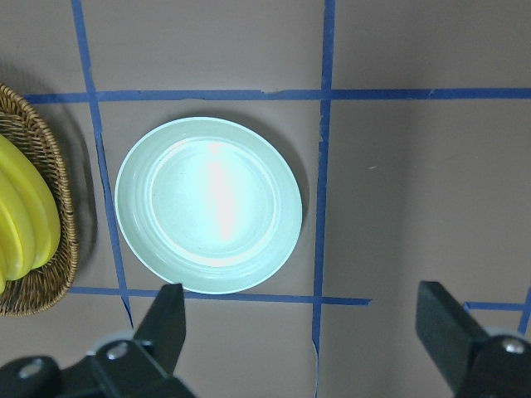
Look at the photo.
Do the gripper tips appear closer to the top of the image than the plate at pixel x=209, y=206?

No

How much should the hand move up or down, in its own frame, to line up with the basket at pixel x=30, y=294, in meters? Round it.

Down: 0.14 meters

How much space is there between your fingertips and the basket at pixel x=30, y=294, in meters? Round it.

0.43 meters

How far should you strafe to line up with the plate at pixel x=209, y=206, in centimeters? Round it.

Left: 9 centimeters

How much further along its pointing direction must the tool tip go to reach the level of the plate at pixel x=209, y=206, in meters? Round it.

0.26 meters

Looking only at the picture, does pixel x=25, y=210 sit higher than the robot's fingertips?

Yes

